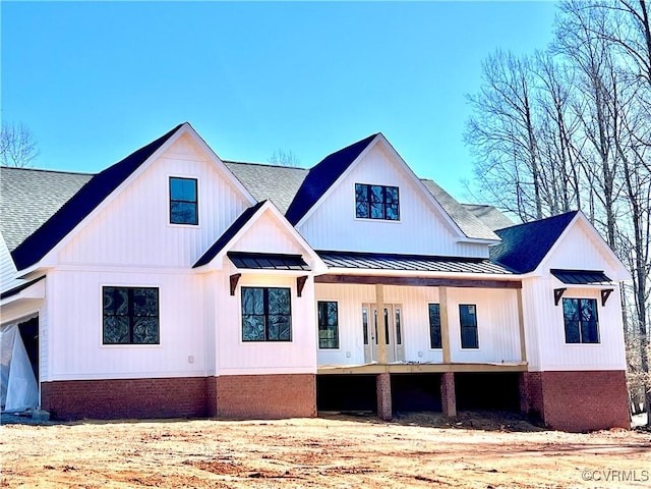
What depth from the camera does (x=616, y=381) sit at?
95.0ft

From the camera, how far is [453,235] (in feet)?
94.5

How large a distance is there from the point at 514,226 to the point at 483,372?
6240 mm

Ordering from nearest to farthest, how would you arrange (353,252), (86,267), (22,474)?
(22,474) < (86,267) < (353,252)

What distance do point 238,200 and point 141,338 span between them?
4.57 m

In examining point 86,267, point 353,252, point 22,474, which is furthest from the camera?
point 353,252

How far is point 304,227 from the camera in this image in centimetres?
2634

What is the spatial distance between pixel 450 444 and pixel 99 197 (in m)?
10.9

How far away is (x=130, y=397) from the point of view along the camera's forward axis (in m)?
22.0

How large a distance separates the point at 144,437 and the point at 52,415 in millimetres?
5040

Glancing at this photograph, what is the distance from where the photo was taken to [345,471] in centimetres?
1376

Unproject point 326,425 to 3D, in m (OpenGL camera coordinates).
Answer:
(0.01, -4.27, -21.47)

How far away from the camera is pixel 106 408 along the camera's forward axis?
71.3 feet

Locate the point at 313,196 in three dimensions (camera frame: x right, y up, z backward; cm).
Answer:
(-35, 144, -2702)

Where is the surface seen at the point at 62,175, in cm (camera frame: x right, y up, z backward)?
(-816, 213, -2819)

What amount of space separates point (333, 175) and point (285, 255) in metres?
4.41

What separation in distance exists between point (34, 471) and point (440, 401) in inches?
685

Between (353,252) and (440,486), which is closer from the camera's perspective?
(440,486)

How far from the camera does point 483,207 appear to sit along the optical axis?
36500mm

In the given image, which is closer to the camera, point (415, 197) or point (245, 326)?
point (245, 326)

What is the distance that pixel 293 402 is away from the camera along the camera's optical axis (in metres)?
23.6

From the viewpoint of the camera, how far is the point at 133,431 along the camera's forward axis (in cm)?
1820

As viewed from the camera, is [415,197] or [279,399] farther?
[415,197]
